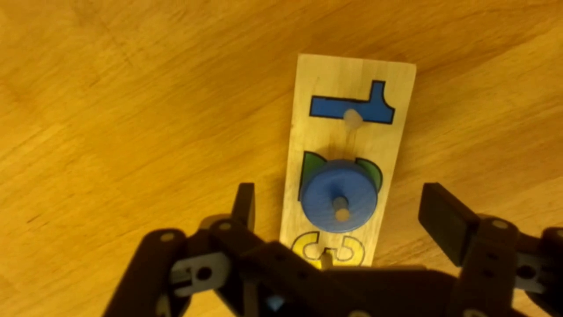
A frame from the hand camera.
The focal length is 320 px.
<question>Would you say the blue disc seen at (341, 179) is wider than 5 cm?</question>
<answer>no</answer>
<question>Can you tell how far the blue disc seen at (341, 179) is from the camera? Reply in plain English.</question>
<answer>The camera sees the blue disc seen at (341, 179) at a depth of 15.5 cm.</answer>
